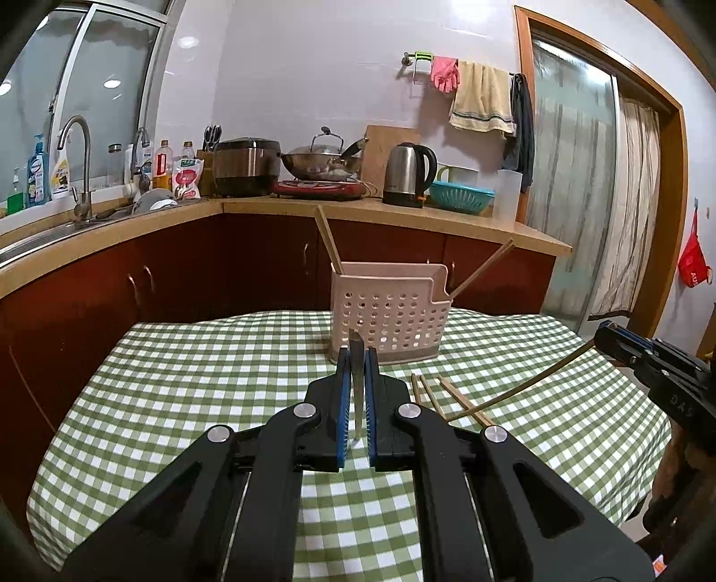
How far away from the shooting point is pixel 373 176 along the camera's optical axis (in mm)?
1186

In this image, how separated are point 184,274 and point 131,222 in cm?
25.6

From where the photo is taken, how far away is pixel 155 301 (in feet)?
1.91

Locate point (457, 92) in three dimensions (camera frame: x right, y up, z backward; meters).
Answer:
(0.437, 0.869, -0.928)

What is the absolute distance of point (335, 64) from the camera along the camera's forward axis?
3.429 ft

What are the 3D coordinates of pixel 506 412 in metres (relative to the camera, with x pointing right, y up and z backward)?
(0.211, -0.175, -0.322)

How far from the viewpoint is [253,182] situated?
932 mm

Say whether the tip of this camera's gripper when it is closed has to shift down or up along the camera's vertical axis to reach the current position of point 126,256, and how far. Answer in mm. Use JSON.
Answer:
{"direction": "up", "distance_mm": 111}

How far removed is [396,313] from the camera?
388 millimetres

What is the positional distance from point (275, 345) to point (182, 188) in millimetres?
896

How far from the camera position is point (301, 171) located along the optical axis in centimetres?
92.9

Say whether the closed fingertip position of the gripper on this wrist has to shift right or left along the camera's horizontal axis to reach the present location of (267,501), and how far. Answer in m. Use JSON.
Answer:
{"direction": "left", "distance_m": 0.018}

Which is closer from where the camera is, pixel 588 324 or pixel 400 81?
pixel 400 81

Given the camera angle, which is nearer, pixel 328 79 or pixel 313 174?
pixel 313 174

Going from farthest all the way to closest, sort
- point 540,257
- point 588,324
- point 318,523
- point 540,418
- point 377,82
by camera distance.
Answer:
point 588,324 > point 377,82 > point 540,257 > point 540,418 > point 318,523

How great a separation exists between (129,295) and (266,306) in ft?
1.64

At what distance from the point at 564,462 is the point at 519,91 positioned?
1.39 meters

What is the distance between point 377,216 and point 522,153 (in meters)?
0.82

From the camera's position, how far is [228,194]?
3.047ft

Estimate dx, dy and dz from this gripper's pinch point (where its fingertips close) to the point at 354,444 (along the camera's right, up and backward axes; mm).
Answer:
(-5, -140, -145)

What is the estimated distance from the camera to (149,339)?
0.40 m

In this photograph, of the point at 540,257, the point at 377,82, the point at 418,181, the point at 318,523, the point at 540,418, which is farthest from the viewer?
the point at 377,82

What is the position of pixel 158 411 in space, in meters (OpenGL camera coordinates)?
(-0.258, -0.158, -0.261)

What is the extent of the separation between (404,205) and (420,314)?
2.015 ft

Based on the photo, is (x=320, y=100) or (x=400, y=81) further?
(x=320, y=100)

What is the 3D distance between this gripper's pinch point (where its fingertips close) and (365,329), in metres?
0.26

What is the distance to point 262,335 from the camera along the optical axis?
462 millimetres
